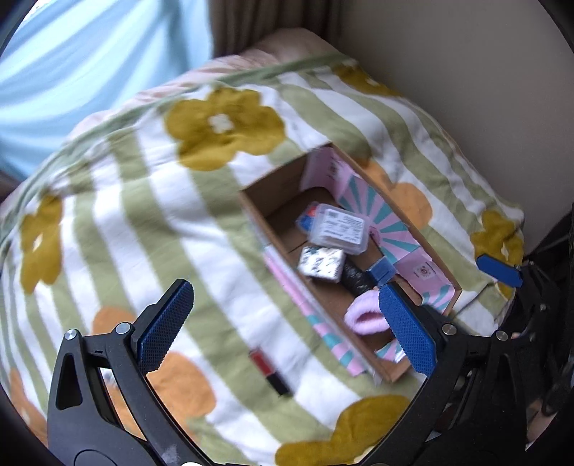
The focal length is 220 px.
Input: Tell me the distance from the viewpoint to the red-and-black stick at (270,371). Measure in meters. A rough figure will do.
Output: 0.26 m, roughly.
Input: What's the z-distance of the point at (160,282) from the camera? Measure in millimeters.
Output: 309 mm or so.
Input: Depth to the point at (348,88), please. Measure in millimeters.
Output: Roughly 560 mm from the viewpoint.
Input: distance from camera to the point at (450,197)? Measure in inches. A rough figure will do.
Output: Its depth is about 16 in.
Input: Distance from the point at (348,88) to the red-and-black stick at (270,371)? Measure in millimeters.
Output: About 716 mm, straight-line.
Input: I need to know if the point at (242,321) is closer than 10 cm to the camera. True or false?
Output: False.
